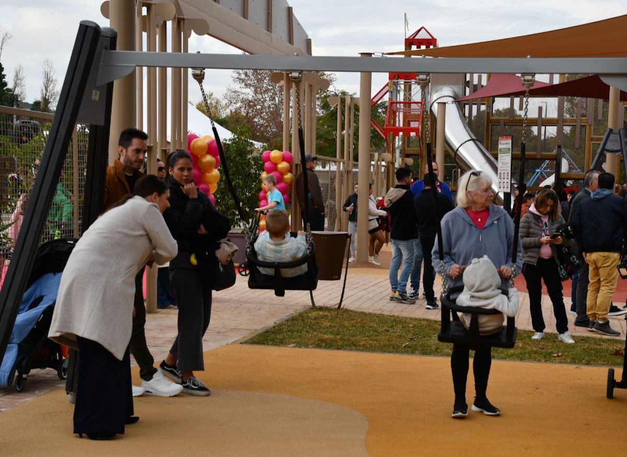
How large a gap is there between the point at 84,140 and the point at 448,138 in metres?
25.3

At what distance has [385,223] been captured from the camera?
2169 cm

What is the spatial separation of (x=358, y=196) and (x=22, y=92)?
4334cm

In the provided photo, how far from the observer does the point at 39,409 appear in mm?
6137

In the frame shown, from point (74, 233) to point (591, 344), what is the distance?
573cm

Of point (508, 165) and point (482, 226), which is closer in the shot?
point (482, 226)

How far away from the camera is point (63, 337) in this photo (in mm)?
5516

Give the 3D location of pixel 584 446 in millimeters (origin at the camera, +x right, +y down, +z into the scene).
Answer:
(1743, 1401, 5539)

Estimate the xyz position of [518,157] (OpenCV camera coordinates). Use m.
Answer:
(7.57, -2.62, 31.77)

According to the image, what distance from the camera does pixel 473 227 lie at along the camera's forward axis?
20.2 feet

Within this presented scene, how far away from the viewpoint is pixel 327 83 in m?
19.3

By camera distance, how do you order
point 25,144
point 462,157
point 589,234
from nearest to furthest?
1. point 25,144
2. point 589,234
3. point 462,157

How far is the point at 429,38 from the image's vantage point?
39250mm

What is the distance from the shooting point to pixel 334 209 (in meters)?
22.7

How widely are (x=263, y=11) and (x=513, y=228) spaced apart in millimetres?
11820

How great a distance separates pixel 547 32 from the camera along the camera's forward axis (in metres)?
11.4

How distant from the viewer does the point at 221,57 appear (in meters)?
5.99

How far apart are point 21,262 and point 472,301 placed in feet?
9.57

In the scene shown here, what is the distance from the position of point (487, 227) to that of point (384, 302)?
705 centimetres

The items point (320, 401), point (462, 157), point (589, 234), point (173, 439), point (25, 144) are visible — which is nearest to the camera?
point (173, 439)

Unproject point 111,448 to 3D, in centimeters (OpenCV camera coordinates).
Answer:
(-123, 134, 523)

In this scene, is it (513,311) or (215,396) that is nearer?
(513,311)

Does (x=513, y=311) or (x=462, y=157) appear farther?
(x=462, y=157)
